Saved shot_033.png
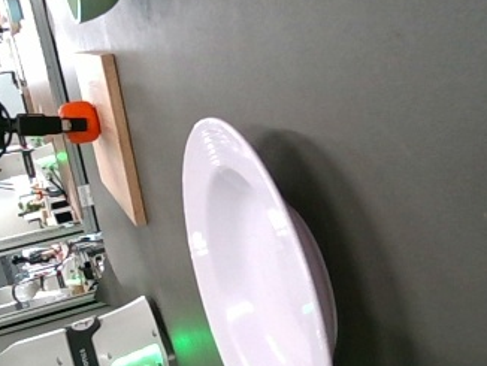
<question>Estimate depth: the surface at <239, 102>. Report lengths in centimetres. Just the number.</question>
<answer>37.7</answer>
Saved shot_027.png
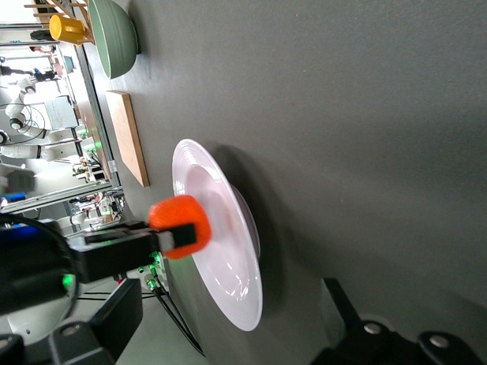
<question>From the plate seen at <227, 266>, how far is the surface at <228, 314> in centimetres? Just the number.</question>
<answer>5.4</answer>
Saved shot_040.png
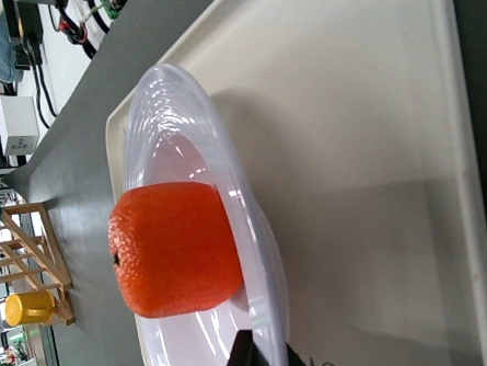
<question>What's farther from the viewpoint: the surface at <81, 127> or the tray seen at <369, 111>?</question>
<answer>surface at <81, 127></answer>
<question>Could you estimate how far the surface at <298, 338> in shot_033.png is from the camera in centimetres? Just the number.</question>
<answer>34.5</answer>
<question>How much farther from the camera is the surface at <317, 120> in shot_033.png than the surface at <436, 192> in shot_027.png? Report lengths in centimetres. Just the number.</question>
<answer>14.6</answer>
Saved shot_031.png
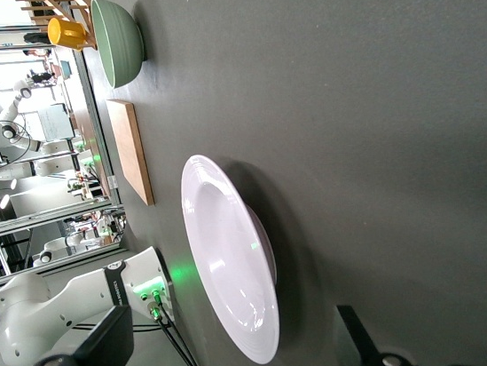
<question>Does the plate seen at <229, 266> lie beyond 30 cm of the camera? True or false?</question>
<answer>true</answer>
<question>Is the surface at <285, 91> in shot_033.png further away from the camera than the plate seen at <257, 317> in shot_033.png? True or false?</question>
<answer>false</answer>
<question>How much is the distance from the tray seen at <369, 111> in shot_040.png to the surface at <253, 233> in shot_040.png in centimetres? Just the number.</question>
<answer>6.6</answer>
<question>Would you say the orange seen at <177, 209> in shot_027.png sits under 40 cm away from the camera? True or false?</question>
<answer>true</answer>
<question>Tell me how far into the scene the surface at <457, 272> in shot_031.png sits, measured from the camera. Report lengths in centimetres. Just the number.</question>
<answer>15.4</answer>
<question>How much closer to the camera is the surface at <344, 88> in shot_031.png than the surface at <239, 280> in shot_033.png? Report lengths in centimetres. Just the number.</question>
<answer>21.4</answer>
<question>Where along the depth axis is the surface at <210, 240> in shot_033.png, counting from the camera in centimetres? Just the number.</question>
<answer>41.2</answer>
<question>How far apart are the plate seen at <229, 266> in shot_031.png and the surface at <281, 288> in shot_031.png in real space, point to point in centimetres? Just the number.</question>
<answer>9.5</answer>
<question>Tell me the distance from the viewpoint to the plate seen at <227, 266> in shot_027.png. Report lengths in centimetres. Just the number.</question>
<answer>37.3</answer>
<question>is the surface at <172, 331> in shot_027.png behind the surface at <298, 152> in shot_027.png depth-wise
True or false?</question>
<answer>true</answer>
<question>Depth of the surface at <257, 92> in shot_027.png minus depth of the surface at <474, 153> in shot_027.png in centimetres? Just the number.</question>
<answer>12.3</answer>
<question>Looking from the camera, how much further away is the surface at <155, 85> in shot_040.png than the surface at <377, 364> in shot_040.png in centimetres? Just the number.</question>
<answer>3.9</answer>
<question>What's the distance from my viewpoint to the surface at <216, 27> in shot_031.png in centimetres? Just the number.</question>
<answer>31.0</answer>
